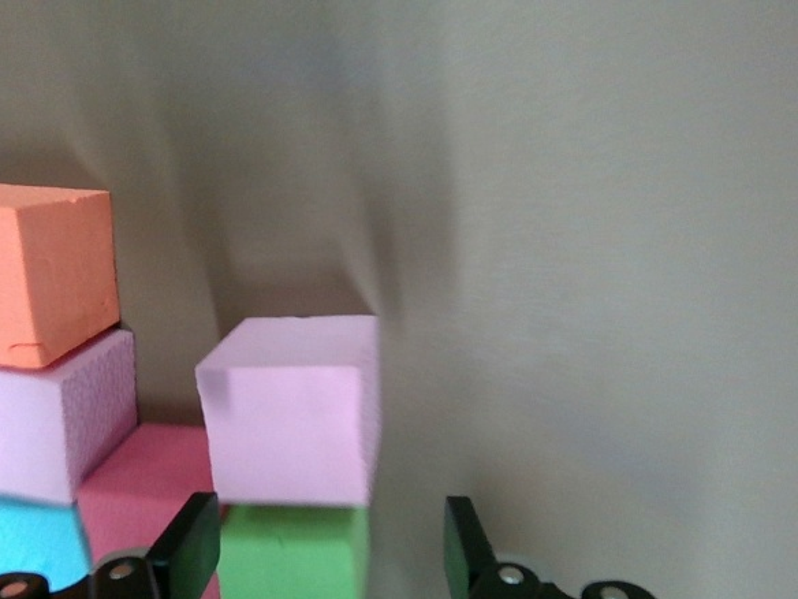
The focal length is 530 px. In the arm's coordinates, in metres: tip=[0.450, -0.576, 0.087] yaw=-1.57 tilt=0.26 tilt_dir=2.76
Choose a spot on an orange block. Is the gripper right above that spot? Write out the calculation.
Orange block: pixel (19, 259)
Where the gripper would land: (343, 481)
Error right in the image ≈ -0.116 m
Error up in the image ≈ 0.078 m
Image right, in the arm's axes = (cos(yaw), sin(yaw)) = (cos(-1.57), sin(-1.57)) = (0.001, -1.000)
Image up, in the arm's axes = (-sin(yaw), cos(yaw)) = (1.000, 0.001)
Move = error right × image right + error up × image up = -0.116 × (0.001, -1.000) + 0.078 × (1.000, 0.001) = (0.078, 0.116) m
Target = tip + move = (0.450, -0.576) + (0.078, 0.116) = (0.528, -0.460) m
Distance to move = √(0.078² + 0.116²) = 0.140 m
Lined up (within 0.02 m)? 0.140 ≥ 0.02, so no
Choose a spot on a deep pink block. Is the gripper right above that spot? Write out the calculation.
Deep pink block: pixel (137, 491)
Where the gripper would land: (343, 481)
Error right in the image ≈ -0.091 m
Error up in the image ≈ -0.021 m
Image right, in the arm's axes = (cos(yaw), sin(yaw)) = (cos(-1.57), sin(-1.57)) = (0.001, -1.000)
Image up, in the arm's axes = (-sin(yaw), cos(yaw)) = (1.000, 0.001)
Move = error right × image right + error up × image up = -0.091 × (0.001, -1.000) + (-0.021) × (1.000, 0.001) = (-0.021, 0.091) m
Target = tip + move = (0.450, -0.576) + (-0.021, 0.091) = (0.429, -0.485) m
Distance to move = √((-0.021)² + 0.091²) = 0.093 m
Lined up (within 0.02 m)? 0.093 ≥ 0.02, so no
